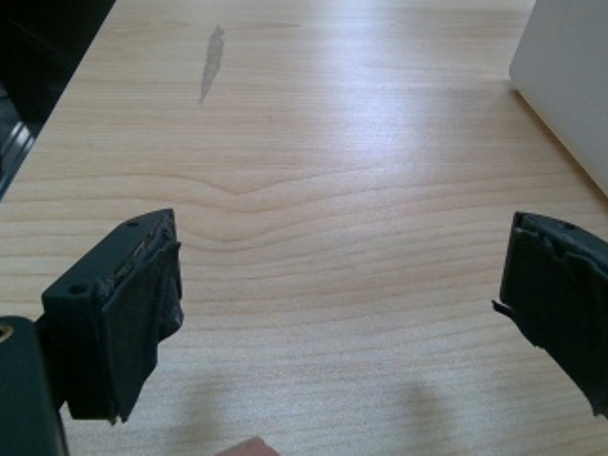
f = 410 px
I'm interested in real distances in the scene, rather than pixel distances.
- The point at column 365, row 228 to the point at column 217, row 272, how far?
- 58mm
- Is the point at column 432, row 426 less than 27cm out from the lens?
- yes
